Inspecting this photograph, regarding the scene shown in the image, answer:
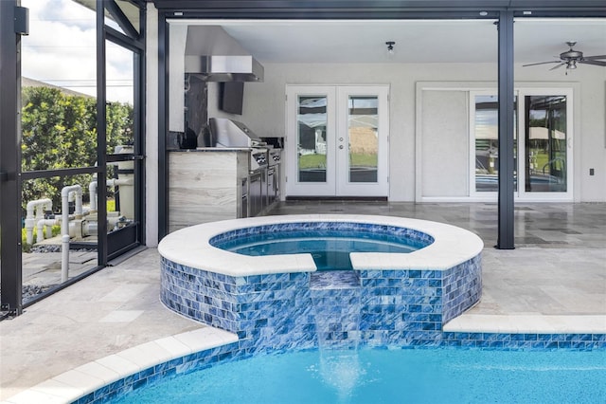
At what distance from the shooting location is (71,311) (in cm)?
308

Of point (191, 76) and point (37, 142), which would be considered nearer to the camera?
point (37, 142)

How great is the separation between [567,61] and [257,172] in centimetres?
492

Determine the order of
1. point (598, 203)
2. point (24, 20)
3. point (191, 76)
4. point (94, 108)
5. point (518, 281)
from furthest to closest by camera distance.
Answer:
point (598, 203) > point (191, 76) > point (94, 108) > point (518, 281) > point (24, 20)

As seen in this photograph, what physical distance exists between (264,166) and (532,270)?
387 centimetres

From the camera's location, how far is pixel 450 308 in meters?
2.85

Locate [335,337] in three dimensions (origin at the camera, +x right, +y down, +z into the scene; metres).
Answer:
(0.17, 0.71, 2.78)

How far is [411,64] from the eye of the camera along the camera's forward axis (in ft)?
31.3

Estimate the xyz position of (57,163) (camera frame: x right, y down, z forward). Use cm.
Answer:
(-196, -31, 419)

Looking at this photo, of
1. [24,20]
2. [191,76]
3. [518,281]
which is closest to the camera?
[24,20]

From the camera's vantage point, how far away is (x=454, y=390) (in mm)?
2346

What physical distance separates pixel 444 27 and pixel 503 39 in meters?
1.81

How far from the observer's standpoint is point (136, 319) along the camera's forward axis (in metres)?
2.92

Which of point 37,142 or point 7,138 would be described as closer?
point 7,138

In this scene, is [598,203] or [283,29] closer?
[283,29]

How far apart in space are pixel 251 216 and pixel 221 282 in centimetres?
341

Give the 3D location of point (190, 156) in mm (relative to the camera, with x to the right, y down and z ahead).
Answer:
(-1128, -462, 5289)

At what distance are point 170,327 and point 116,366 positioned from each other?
1.87ft

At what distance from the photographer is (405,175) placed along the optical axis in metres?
9.70

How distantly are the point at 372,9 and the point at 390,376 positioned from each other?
3.60m

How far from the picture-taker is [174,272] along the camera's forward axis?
10.1ft

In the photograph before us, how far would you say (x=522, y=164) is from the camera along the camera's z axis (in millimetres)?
9766

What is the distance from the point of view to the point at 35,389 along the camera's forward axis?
1.99 meters
